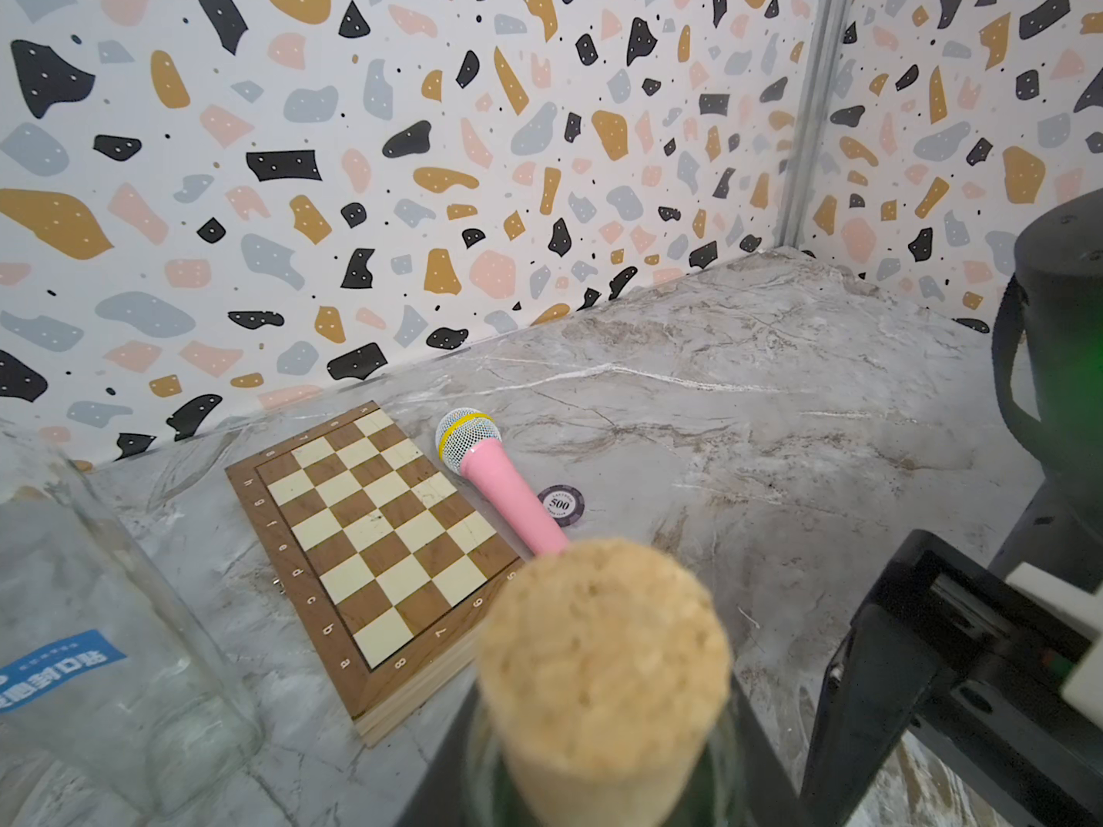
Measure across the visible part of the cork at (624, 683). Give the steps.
Actual size ≈ 3.3 cm
Edge pixels: (478, 683), (729, 683)
Size in pixels = 729 - 478 = 251 px
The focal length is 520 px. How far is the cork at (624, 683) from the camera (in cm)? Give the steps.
Depth = focal length * actual size / size in pixels = 520 * 3.3 / 251 = 6.8 cm
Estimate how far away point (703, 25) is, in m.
0.61
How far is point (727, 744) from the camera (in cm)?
6.9
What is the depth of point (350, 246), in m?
0.50
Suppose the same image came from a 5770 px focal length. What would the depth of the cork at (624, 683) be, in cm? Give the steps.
Depth = focal length * actual size / size in pixels = 5770 * 3.3 / 251 = 75.9 cm
